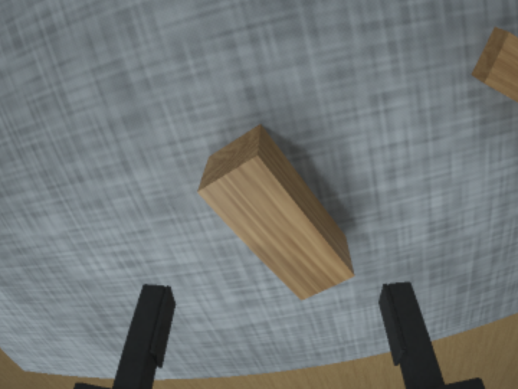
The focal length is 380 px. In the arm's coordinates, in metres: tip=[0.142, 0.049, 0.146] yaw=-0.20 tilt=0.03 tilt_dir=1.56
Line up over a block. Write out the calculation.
Block: at (276, 213)
Going straight down, the gripper lands at: (276, 217)
Offset right in the picture ≈ 0.000 m
Offset up in the picture ≈ 0.003 m
Picture right, in the arm's axes = (cos(yaw), sin(yaw)) = (cos(-0.20), sin(-0.20)) = (0.980, -0.199)
Picture up, in the arm's axes = (-sin(yaw), cos(yaw)) = (0.199, 0.980)
Move = offset right * picture right + offset up * picture up = 0.000 * (0.980, -0.199) + 0.003 * (0.199, 0.980) = (0.001, 0.003) m
New position = tip + move = (0.142, 0.049) + (0.001, 0.003) = (0.143, 0.052) m
Length of the move = sqrt(0.001^2 + 0.003^2) = 0.003 m
Already lined up (within 0.02 m)? 0.003 < 0.02, so yes
